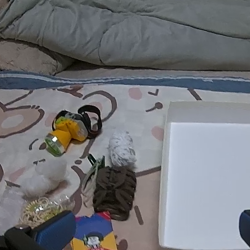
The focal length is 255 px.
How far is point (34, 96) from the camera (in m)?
0.62
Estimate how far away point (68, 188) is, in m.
0.41
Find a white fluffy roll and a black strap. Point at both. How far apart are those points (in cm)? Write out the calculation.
White fluffy roll: pixel (121, 147), depth ~ 43.2 cm
Black strap: pixel (97, 126), depth ~ 54.7 cm
Difference in the image plane ~ 8.7 cm
Depth difference = 54.7 - 43.2 = 11.5 cm
Distance = sqrt(difference in the image plane**2 + depth difference**2) = sqrt(8.7**2 + 11.5**2) = 14.4 cm
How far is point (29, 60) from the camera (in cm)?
69.0
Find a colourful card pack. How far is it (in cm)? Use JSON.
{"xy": [96, 245], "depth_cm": 32.0}
